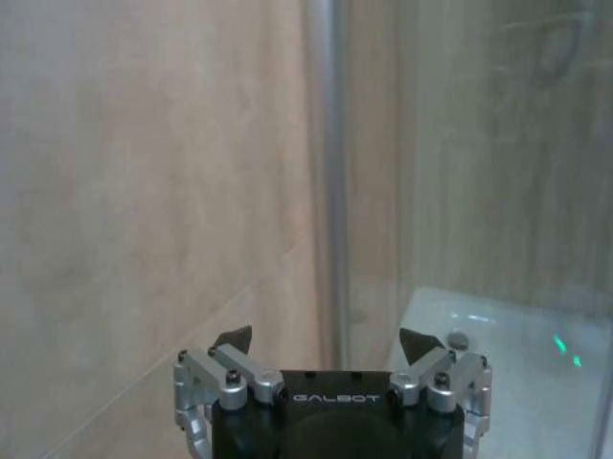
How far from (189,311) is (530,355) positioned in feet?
3.453

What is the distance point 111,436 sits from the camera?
233mm

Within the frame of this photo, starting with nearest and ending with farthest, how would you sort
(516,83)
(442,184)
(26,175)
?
(26,175)
(516,83)
(442,184)

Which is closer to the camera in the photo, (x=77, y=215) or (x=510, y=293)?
(x=77, y=215)

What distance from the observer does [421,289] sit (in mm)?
1216

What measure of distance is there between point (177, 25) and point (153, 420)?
9.84 inches

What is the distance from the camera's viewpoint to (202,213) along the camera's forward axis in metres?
0.294

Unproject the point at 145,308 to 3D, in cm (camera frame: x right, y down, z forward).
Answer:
(-13.3, 4.5, 25.0)

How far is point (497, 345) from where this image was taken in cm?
99.2

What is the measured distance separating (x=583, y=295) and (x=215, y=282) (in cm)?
119.5

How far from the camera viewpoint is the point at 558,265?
1.008 m

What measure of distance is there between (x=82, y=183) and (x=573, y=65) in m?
1.192

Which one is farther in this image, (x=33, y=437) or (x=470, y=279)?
(x=470, y=279)

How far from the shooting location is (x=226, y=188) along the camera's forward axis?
1.044 ft

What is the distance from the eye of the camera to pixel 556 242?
0.998m

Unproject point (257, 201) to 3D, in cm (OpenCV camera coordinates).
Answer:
(-6.2, -2.8, 36.1)

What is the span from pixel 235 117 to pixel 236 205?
0.224 ft

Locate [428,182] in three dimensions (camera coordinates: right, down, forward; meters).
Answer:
(0.429, -0.140, 1.129)

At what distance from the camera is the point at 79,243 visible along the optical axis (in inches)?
8.13

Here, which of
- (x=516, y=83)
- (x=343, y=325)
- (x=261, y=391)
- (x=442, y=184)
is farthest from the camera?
(x=442, y=184)

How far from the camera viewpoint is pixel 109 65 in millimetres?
215

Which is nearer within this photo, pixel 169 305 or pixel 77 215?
pixel 77 215

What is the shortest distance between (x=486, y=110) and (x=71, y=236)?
1.129 meters
